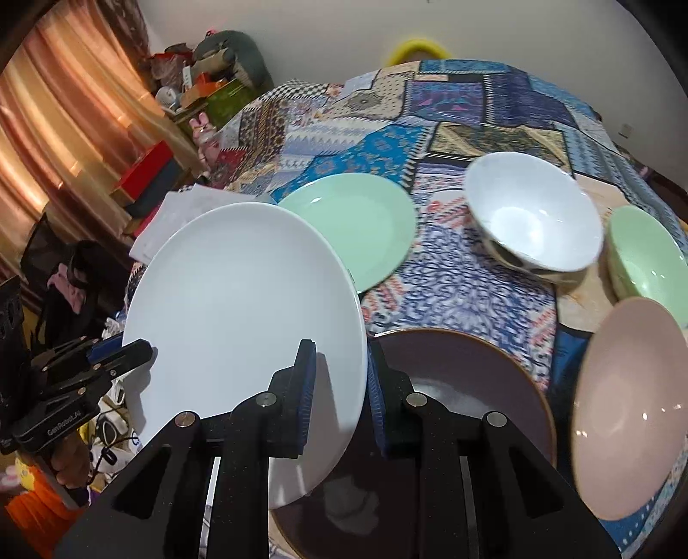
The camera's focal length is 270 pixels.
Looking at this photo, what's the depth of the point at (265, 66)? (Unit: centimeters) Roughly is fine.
I'd say 115 centimeters.
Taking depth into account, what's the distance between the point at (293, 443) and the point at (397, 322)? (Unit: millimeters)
It comes to 150 millimeters.
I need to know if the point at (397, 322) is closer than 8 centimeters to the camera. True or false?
false
